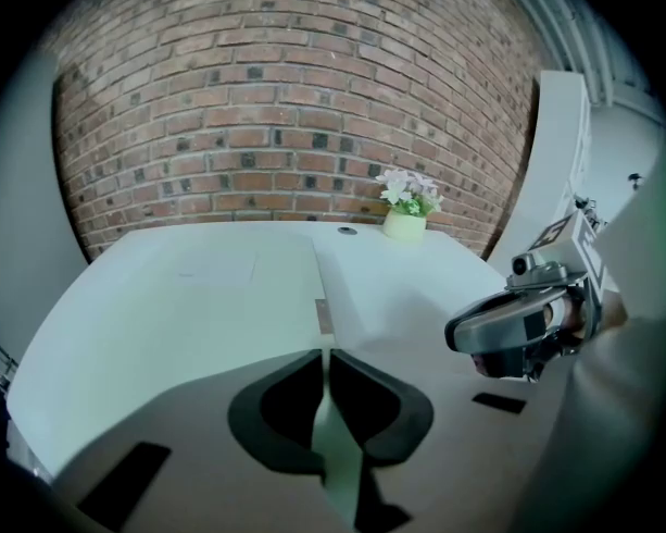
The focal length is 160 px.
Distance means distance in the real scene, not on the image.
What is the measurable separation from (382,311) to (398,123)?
21.30 inches

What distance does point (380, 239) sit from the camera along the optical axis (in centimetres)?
44.6

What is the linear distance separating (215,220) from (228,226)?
0.082 metres

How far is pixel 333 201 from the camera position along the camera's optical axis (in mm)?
499

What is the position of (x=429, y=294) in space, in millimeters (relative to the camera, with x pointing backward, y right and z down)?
(-279, 180, 51)

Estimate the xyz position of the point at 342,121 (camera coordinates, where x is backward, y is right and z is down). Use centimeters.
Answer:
(-36.2, 2.9, -39.8)

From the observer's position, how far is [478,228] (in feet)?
2.453

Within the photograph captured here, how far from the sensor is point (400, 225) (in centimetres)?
44.1

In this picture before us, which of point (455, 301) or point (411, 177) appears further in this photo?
point (411, 177)

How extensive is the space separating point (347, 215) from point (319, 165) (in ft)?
0.603

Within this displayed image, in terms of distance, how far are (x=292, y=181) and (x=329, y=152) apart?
13.3 centimetres

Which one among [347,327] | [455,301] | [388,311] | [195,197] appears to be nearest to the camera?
[347,327]

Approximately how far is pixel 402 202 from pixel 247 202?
436 millimetres

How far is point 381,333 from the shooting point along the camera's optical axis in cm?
20.3

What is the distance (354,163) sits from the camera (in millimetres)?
443

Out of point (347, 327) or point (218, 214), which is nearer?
point (347, 327)

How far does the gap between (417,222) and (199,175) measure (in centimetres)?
63.3

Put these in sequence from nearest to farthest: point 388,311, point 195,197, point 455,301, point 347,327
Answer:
1. point 347,327
2. point 388,311
3. point 455,301
4. point 195,197

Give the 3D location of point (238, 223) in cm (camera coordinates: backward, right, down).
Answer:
(-42.9, -27.5, -12.6)

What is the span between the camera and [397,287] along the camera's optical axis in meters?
0.283

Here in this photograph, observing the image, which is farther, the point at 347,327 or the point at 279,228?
the point at 279,228

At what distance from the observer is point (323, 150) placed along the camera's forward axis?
40.1 cm

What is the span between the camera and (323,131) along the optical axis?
36.9cm
